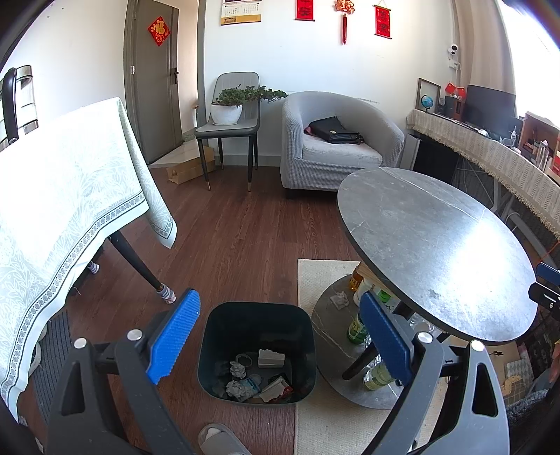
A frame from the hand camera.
So how far is point [368, 164] from point [139, 303] (mm)? Just the number.
1346
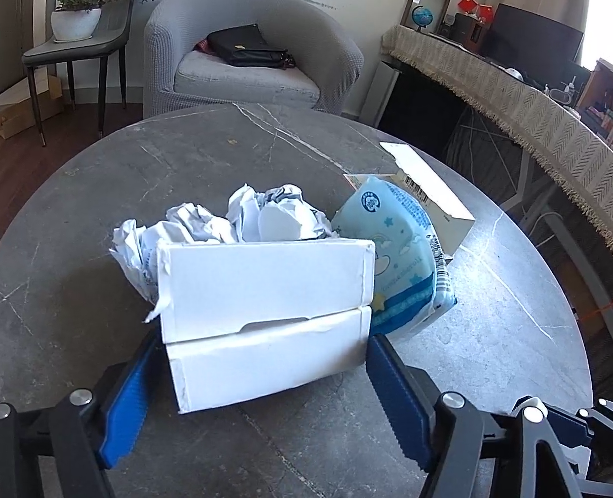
So how far is point [288, 205] from point [63, 364] (mm)? Just the number.
125
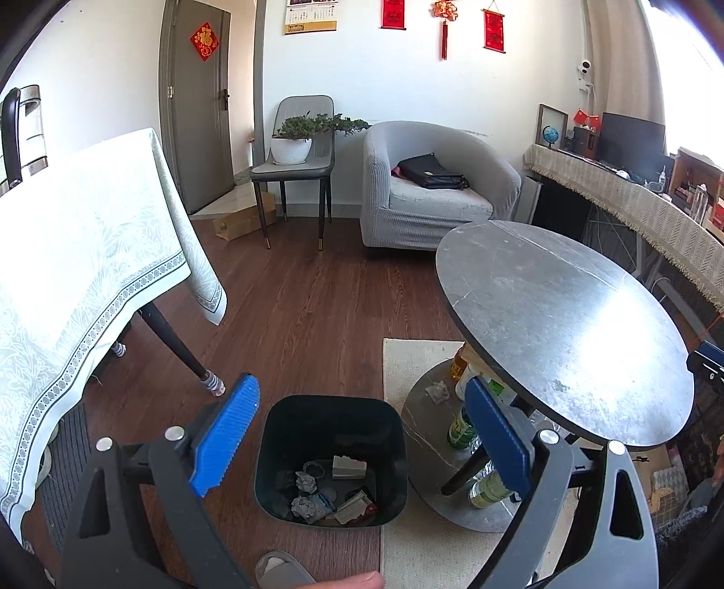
So how far is point [202, 162] from point [178, 120] (mm)? Just the number.
510
